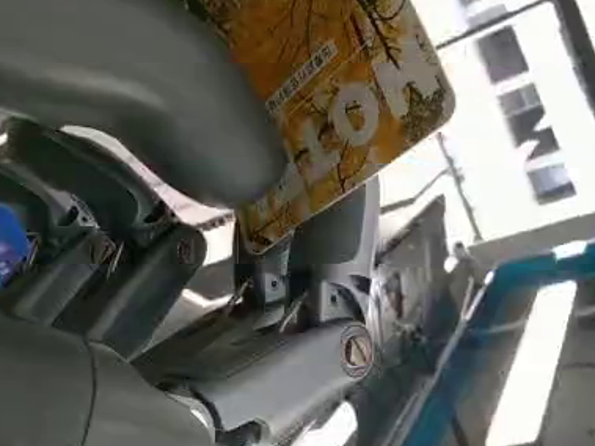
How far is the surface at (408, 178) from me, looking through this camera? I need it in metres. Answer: 5.19 m.
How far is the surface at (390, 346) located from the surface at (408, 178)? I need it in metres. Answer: 2.45 m.
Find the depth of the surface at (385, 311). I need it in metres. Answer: 2.89 m.
